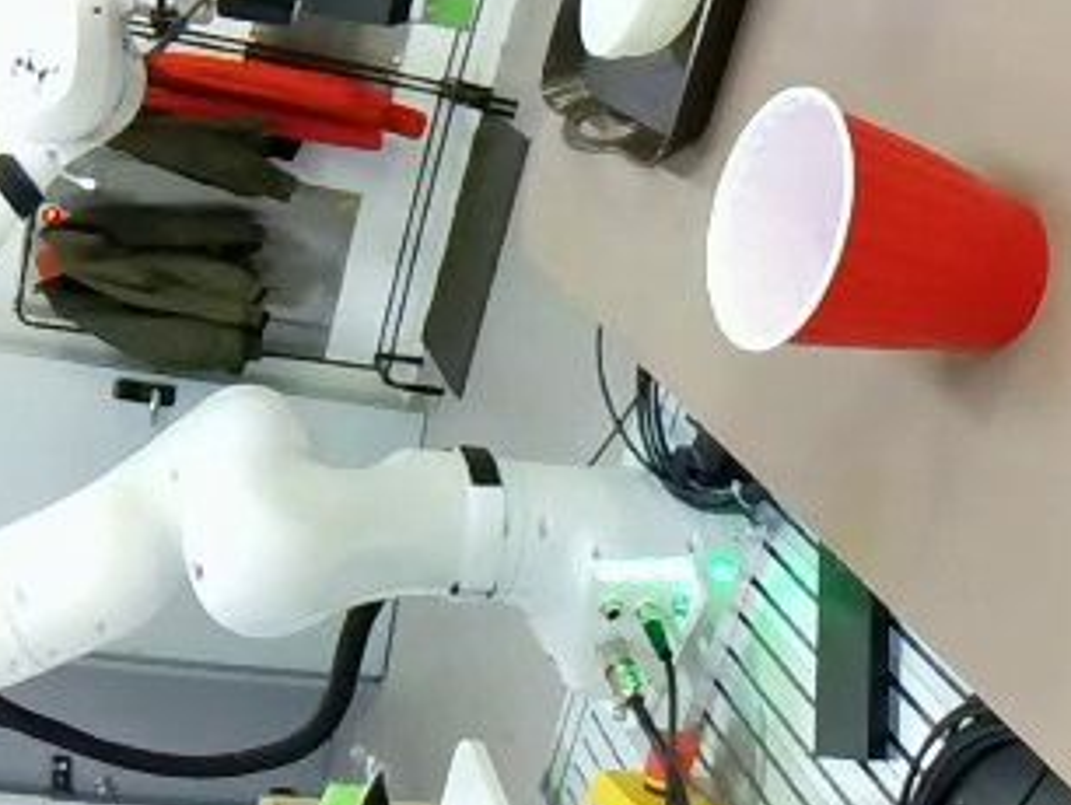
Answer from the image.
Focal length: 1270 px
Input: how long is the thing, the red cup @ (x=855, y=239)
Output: That's around 13.0 centimetres.
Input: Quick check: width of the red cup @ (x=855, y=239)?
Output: Approximately 8.0 centimetres.
